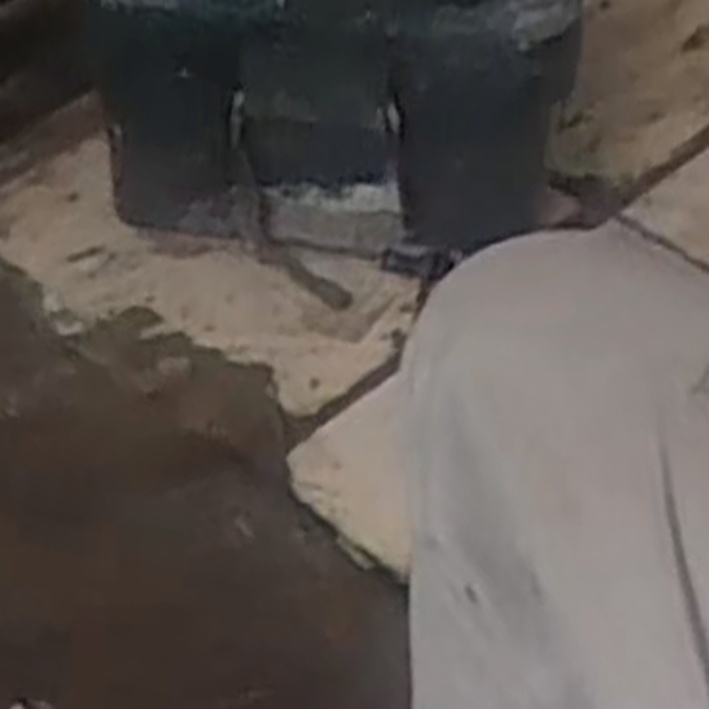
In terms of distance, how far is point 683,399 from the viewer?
47.0cm

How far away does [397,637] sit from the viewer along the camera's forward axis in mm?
948

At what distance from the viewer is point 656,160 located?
1.365m

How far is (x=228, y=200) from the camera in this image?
1.229 m

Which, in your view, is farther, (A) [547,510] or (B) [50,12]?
(B) [50,12]

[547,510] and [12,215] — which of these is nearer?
[547,510]

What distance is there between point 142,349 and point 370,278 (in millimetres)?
204

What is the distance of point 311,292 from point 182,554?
0.293m

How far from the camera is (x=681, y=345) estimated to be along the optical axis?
48.1 centimetres

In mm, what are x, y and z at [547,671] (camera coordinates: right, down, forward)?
(68, 113, 521)

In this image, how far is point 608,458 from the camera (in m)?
0.475

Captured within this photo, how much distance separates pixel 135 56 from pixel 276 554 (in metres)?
0.398

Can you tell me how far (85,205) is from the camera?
1264mm

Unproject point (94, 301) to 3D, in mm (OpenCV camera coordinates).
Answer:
(-211, -43, 1183)

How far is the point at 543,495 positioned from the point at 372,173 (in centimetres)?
72.1

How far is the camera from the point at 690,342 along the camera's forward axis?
48.0cm

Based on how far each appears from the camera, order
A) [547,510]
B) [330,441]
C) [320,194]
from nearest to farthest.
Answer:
[547,510]
[330,441]
[320,194]

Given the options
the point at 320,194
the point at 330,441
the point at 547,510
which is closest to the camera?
the point at 547,510

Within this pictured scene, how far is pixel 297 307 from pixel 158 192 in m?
0.156

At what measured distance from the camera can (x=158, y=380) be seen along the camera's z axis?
113.2cm

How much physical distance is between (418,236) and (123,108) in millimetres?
260

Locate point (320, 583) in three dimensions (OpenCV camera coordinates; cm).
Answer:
(-2.3, 15.7, 99.4)
